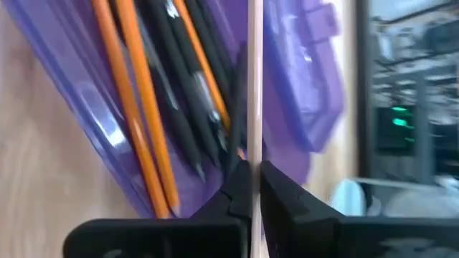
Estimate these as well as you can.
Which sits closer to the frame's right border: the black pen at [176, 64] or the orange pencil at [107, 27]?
The black pen.
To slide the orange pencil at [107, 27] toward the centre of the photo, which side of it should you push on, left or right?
Left.
